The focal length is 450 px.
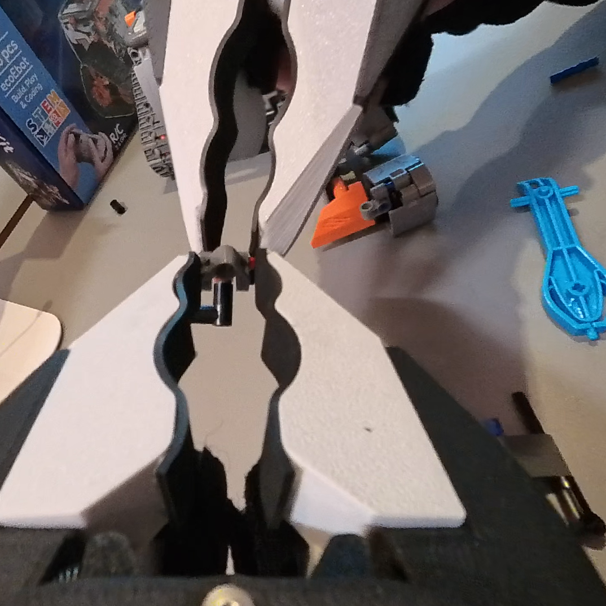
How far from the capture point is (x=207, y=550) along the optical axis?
199mm

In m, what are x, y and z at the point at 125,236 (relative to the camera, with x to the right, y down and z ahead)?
(-0.151, -0.056, 0.361)

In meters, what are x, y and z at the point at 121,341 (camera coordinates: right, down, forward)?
(-0.038, 0.008, 0.090)

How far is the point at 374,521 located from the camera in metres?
0.07

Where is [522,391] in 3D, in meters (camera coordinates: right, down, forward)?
(0.089, 0.037, 0.207)

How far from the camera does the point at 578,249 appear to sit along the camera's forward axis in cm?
22.6

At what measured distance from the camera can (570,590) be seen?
6.1 centimetres

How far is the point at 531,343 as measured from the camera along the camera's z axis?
0.22 meters

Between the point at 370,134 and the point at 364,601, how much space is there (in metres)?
0.27

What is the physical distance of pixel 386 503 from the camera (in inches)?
2.66

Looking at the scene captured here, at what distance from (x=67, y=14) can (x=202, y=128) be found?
0.35 m

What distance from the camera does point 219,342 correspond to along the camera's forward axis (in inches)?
10.60

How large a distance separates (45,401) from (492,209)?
24.9 centimetres

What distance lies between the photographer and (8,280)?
384mm

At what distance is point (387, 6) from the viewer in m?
0.13
